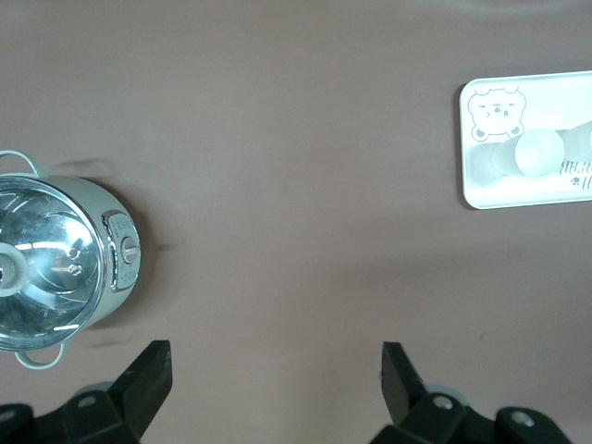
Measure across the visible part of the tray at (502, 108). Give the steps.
Real span ≈ 22.4 cm
Edges: (523, 75), (532, 205)
Apparent span = √((532 - 523)² + (205 - 75)²) = 130 px
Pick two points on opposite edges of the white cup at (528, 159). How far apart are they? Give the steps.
Real span ≈ 6.7 cm
Edges: (528, 131), (528, 176)
Apparent span = 176 - 131 = 45 px
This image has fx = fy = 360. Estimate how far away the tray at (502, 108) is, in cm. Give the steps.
Distance = focal length × real span / apparent span = 360 × 22.4 / 130 = 62.0 cm
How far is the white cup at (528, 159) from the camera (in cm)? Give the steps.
Distance = focal length × real span / apparent span = 360 × 6.7 / 45 = 53.6 cm
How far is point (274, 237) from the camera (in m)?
0.625
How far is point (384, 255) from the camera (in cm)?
63.3
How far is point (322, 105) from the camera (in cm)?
60.9
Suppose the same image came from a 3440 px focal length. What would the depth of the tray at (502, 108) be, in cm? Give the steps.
Distance = focal length × real span / apparent span = 3440 × 22.4 / 130 = 592.7 cm
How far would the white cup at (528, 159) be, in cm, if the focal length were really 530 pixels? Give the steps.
Distance = focal length × real span / apparent span = 530 × 6.7 / 45 = 78.9 cm
